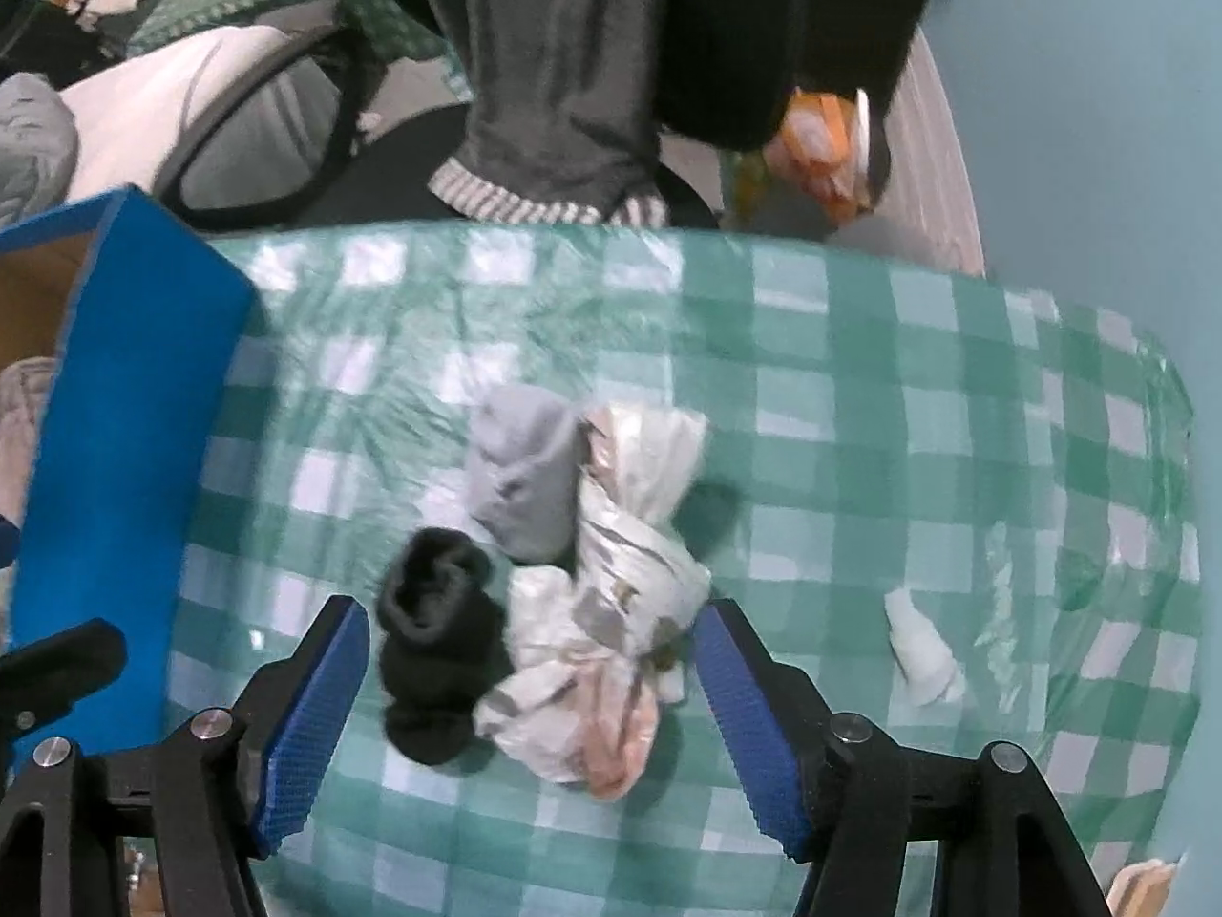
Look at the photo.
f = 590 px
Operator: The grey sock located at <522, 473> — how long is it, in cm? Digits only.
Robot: 6.7
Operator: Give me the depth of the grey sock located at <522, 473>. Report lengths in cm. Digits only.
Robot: 19.6
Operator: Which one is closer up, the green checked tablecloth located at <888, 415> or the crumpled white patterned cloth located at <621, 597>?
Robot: crumpled white patterned cloth
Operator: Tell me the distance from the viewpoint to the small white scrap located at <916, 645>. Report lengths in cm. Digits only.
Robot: 18.9
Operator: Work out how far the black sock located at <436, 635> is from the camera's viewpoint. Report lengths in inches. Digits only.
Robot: 7.7
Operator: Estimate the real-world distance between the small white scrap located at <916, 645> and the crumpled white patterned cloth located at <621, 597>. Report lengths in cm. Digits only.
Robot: 12.6
